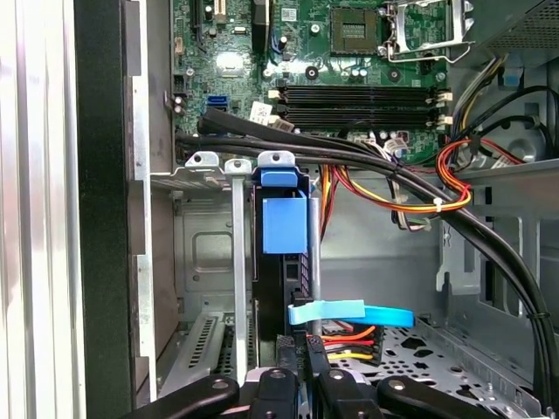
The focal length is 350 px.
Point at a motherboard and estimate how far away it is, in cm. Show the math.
Position in the image: (303, 65)
Endpoints: (173, 81), (445, 81)
Size in pixels = 445 - 173 = 272 px
Physical size ≈ 24.2 cm
Depth = focal length · physical size / size in pixels = 350 · 24.2 / 272 = 31.1 cm
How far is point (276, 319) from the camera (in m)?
0.167
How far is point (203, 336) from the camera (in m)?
0.256
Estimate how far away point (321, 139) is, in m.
0.241
